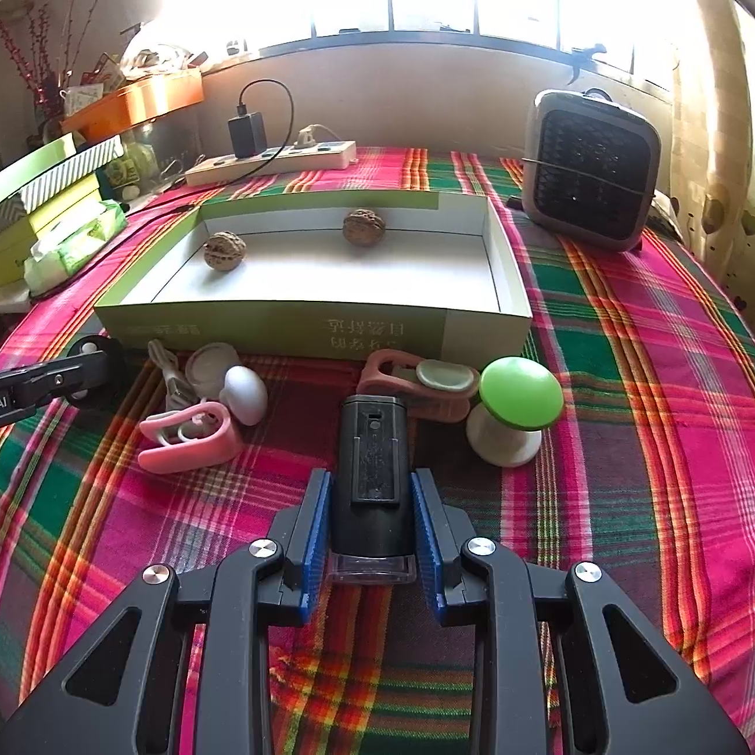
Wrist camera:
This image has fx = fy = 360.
Looking at the picture, what's the actual width of the black cylinder in inches? Answer in a sentence.

The breadth of the black cylinder is about 0.9 inches.

Quick one: the black cylinder or the small heater, which is farther out from the camera? Answer in a sentence.

Looking at the small heater and the black cylinder, the one further back is the small heater.

Compute the depth of the pink clip at (219, 446) in camera coordinates. In inches, please. Answer in a sentence.

In this image, the depth of the pink clip at (219, 446) is roughly 5.2 inches.

